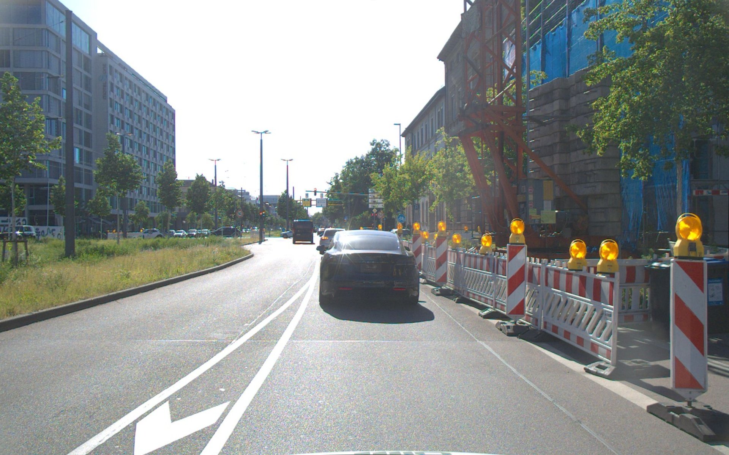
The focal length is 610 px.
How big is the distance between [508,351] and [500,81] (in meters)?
9.78

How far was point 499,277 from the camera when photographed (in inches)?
427

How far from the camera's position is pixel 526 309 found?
931 cm

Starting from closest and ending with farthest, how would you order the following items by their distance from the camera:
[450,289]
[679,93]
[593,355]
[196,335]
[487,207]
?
[593,355] → [196,335] → [679,93] → [450,289] → [487,207]

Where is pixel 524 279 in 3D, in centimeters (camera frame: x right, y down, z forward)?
(234, 80, 929)

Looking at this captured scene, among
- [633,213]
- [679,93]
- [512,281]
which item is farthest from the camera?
[633,213]

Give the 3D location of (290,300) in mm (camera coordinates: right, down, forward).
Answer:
(-1652, 1506, 12609)

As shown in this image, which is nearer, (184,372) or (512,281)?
(184,372)

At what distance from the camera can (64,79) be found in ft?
79.0

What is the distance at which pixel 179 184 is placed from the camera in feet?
130

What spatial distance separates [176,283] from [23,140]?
26.3 feet

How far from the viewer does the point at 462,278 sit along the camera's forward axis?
13720 millimetres

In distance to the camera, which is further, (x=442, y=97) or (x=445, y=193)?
(x=442, y=97)

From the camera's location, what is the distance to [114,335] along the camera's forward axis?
337 inches

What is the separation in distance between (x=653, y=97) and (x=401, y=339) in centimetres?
619

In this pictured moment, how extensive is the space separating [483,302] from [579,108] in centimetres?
638

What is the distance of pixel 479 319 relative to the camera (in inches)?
408

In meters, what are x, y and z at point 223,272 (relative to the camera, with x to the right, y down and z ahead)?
(-4.83, 1.51, 20.17)

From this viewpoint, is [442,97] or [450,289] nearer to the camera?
[450,289]

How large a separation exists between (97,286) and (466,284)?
7.75 meters

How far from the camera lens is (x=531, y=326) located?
9.18 m

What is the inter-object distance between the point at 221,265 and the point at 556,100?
1271 centimetres

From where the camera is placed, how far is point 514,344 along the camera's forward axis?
8.46 meters
